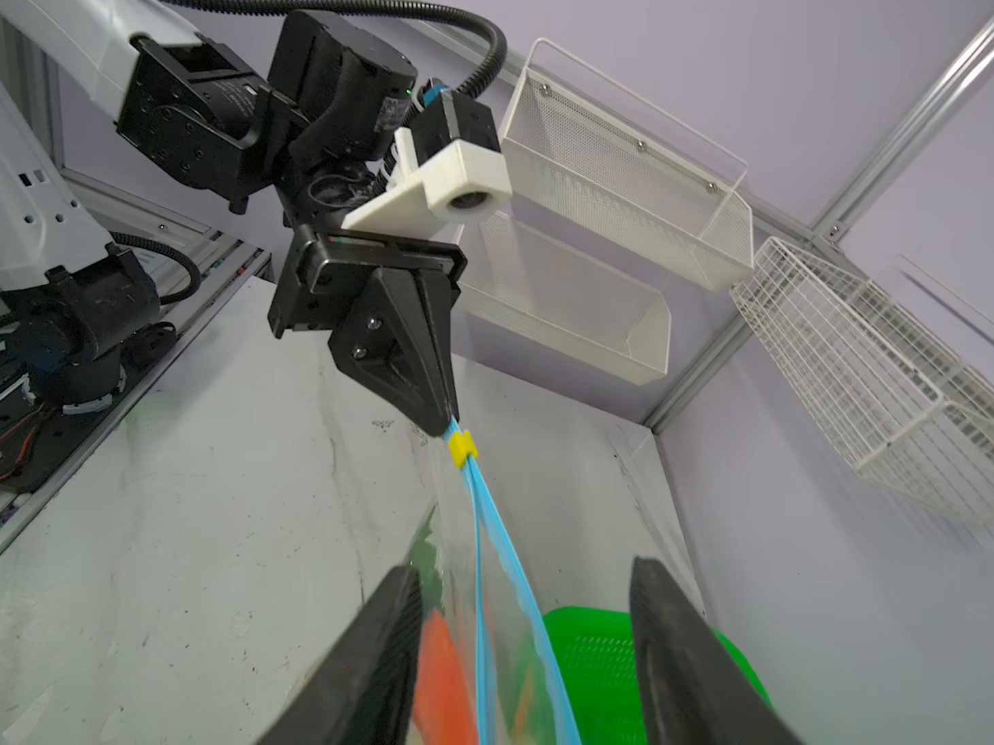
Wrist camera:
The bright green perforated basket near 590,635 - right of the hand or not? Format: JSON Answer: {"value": true}
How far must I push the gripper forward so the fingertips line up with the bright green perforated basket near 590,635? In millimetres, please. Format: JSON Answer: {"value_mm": 187}
